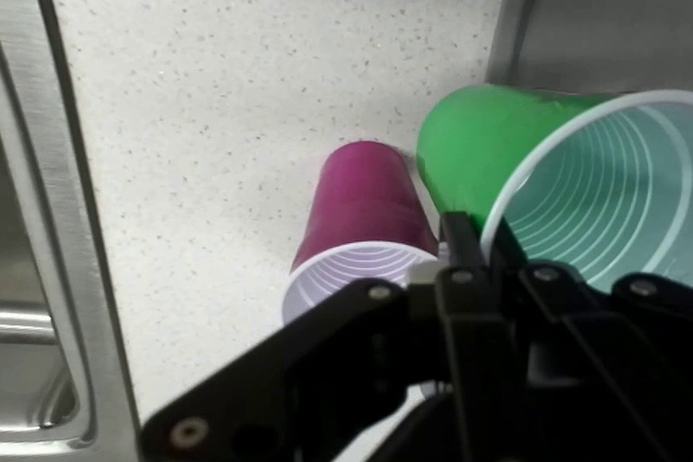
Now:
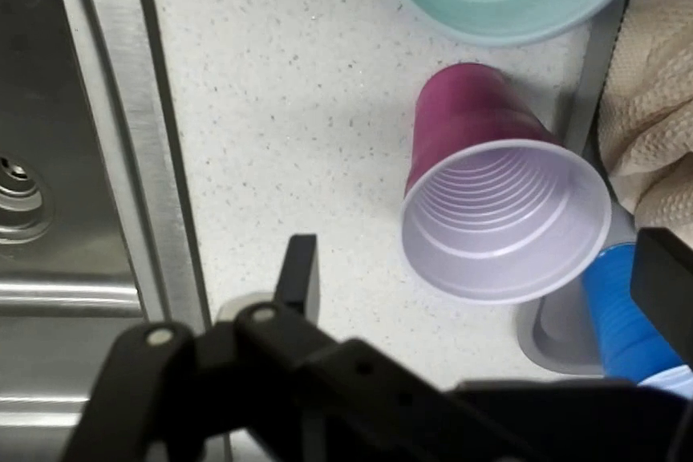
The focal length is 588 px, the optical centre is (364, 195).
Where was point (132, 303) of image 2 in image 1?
[55, 333]
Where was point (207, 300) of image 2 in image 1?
[123, 341]
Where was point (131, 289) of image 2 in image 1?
[54, 320]
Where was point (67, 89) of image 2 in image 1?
out of view
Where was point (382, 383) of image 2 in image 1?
on the gripper
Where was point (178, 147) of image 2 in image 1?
[93, 201]
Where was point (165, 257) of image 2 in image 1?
[80, 300]
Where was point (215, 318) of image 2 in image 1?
[131, 356]
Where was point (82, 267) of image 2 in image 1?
[5, 296]
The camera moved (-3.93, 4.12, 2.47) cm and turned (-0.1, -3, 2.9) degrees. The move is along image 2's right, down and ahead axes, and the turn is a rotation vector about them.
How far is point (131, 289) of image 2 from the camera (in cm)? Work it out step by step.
In image 1: (54, 320)
Lens distortion: small
Corrected for the turn = (54, 320) rotated by (0.1, 3, -2.9) degrees = (99, 330)
Parallax in y = 330 − 289 = 41 px
Pixels from centre = 330 − 195 = 135 px
Depth = (focal length × move down − pixels from centre × move ahead) / parallax = (588 × 4.12 − 135 × 2.47) / 41 = (2422.56 − 333.45) / 41 = 2089.11 / 41 = 51.0 cm
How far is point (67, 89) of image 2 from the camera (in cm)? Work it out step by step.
In image 1: out of view, so can't triangulate
Depth by eye ≈ 37.1 cm
